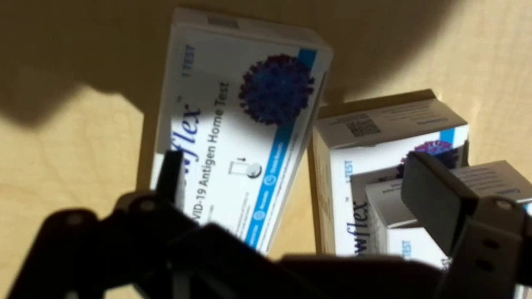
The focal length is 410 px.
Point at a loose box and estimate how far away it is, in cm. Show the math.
Location: (236, 136)
Endpoints: (160, 101), (304, 147)
Span in pixels = sqrt((304 - 160)^2 + (147 - 101)^2) = 151 px
Actual span ≈ 6.7 cm
Depth = focal length * actual span / span in pixels = 410 * 6.7 / 151 = 18.2 cm
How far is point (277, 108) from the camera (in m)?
0.171
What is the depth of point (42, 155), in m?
0.209
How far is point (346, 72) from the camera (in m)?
0.200
